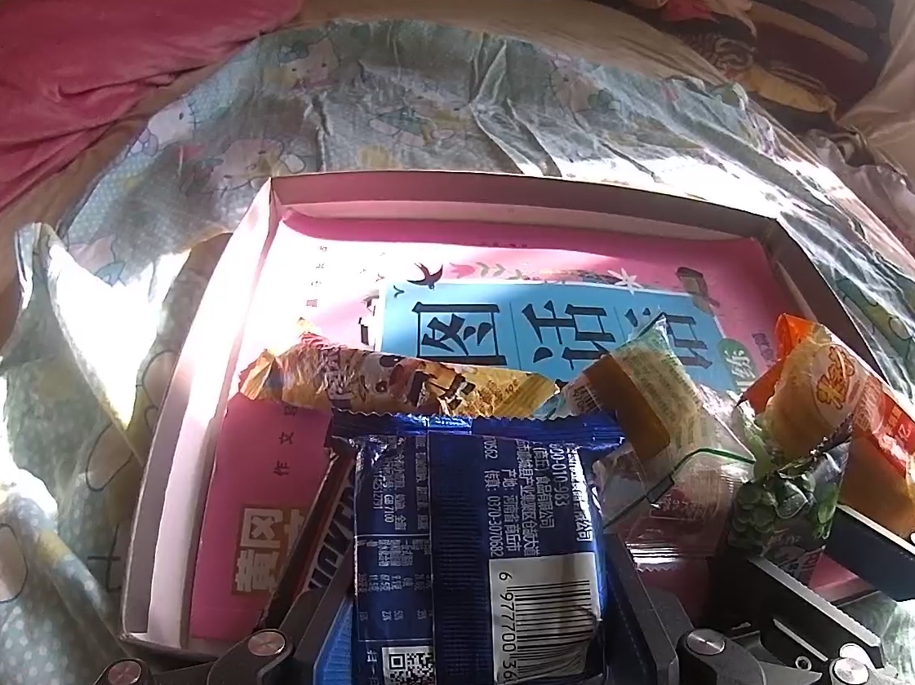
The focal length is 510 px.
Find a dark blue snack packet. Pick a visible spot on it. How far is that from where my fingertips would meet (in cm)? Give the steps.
Where the fingertips would meet: pixel (490, 547), depth ≈ 13.1 cm
Dark blue snack packet: pixel (481, 563), depth ≈ 9.5 cm
Forward = object depth - fingertip depth = 9.5 - 13.1 = -3.6 cm
Right of the fingertips ≈ -0.2 cm
Down from the fingertips ≈ -0.6 cm
Distance = √(forward² + right² + down²) = √((-3.6)² + (-0.2)² + (-0.6)²) = 3.7 cm
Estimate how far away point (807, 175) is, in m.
0.452
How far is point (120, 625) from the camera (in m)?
0.097
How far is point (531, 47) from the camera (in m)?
0.437
